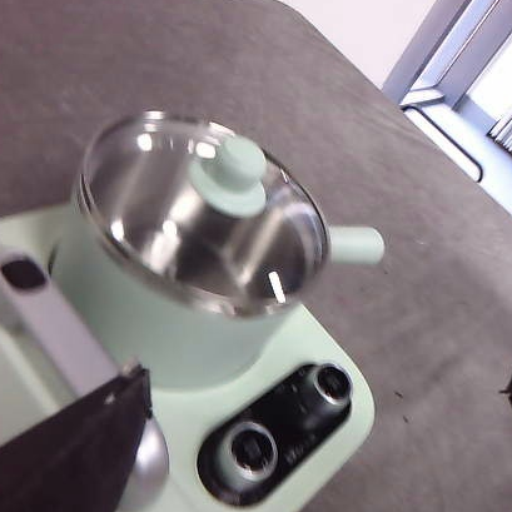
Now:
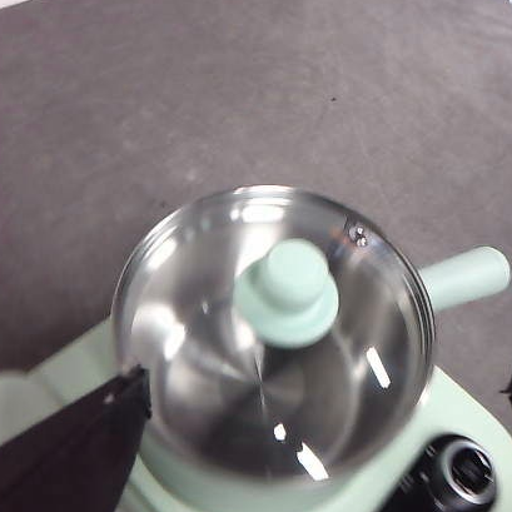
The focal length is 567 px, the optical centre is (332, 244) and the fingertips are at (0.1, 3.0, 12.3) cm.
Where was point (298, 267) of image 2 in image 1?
[247, 155]
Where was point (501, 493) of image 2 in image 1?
[352, 409]
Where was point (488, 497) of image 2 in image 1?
[345, 404]
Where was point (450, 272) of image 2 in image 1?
[339, 235]
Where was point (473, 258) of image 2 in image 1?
[358, 232]
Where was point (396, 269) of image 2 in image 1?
[305, 207]
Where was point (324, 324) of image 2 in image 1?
[254, 207]
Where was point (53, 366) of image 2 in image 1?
[1, 228]
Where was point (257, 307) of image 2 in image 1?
[207, 181]
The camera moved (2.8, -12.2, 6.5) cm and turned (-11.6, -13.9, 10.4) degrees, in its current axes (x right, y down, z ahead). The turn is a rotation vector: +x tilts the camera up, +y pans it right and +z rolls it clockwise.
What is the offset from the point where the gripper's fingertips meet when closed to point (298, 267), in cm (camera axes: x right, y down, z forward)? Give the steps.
In image 1: (247, 155)
Lens distortion: small
With the camera's turn undone = (247, 155) rotated by (11.6, 13.9, -10.4) degrees = (358, 39)
Shift in y = 39 − 267 = -228 px
Pixels from centre = 39 − 244 = -205 px
Depth = (focal length × move down − pixels from centre × move ahead) ÷ shift = (567 × (-12.2) − (-205) × 6.5) ÷ (-228) = (-6917.4 − (-1332.5)) ÷ (-228) = -5584.9 ÷ (-228) = 24.5 cm
Right of the camera = (x − centre x) × depth ÷ focal length = (298 − 332) × 24.5 ÷ 567 = -1.5 cm
Down from the camera = (y − centre y) × depth ÷ focal length = (267 − 244) × 24.5 ÷ 567 = 1.0 cm
From the fingertips = (right, down, depth) − fingertips = (-1.5, 1.0, 24.5) − (0.1, 3.0, 12.3) = (-1.6, -2.0, 12.2) cm
Between the fingers? no
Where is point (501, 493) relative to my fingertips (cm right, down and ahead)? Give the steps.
In image 1: (352, 409)
Lens distortion: small
With the camera's turn undone = (352, 409) rotated by (11.6, 13.9, -10.4) degrees = (510, 276)
Shift in y = 276 − 493 = -217 px
Pixels from centre = 276 − 244 = 32 px
Depth = (focal length × move down − pixels from centre × move ahead) ÷ shift = (567 × (-12.2) − 32 × 6.5) ÷ (-217) = (-6917.4 − 208) ÷ (-217) = -7125.4 ÷ (-217) = 32.8 cm
Right of the camera = (x − centre x) × depth ÷ focal length = (501 − 332) × 32.8 ÷ 567 = 9.8 cm
Down from the camera = (y − centre y) × depth ÷ focal length = (493 − 244) × 32.8 ÷ 567 = 14.4 cm
From the fingertips = (right, down, depth) − fingertips = (9.8, 14.4, 32.8) − (0.1, 3.0, 12.3) = (9.7, 11.4, 20.5) cm
Between the fingers? no
